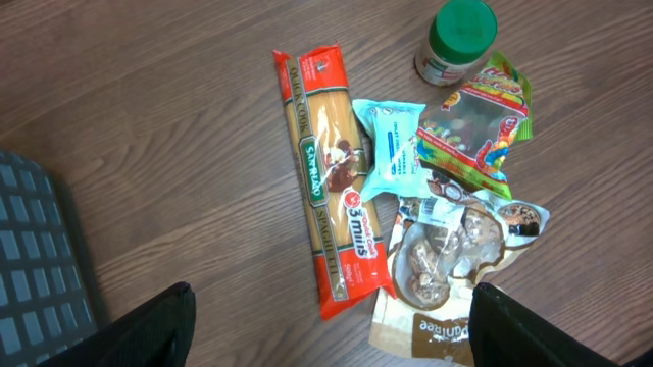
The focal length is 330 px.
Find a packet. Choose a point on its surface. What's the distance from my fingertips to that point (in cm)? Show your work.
Where the fingertips would meet: pixel (324, 301), depth ≈ 9.5 cm
Packet: pixel (467, 134), depth ≈ 36.5 cm
Ahead = object depth − fingertip depth = 36.5 − 9.5 = 27.0 cm
Right of the fingertips ≈ 15.6 cm
Down from the fingertips ≈ -8.9 cm
Straight-line distance = √(ahead² + right² + down²) = √(27.0² + 15.6² + (-8.9)²) = 32.4 cm
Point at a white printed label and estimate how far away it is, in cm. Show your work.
Location: (441, 213)
Opposite edges: (421, 207), (461, 217)
Size in pixels = √((461 − 421)² + (217 − 207)²) = 41 px
Real size ≈ 4.5 cm
Distance from the camera = focal length × real size ÷ size in pixels = 330 × 4.5 ÷ 41 = 36.2 cm
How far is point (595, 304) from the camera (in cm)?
38.9
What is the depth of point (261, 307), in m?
0.39
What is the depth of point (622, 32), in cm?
43.5
